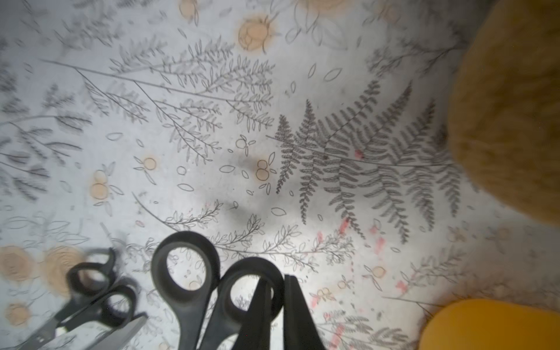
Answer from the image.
> Is distance camera to the surface at [82, 308] smaller than 270 mm? (Y/N)
Y
> Can you tell how far the surface at [149, 113] is from the camera (millimetres)?
Its depth is about 133 mm.
> Estimate depth: the surface at [289, 156]. (Unit: millimetres)
It's 134 mm away.
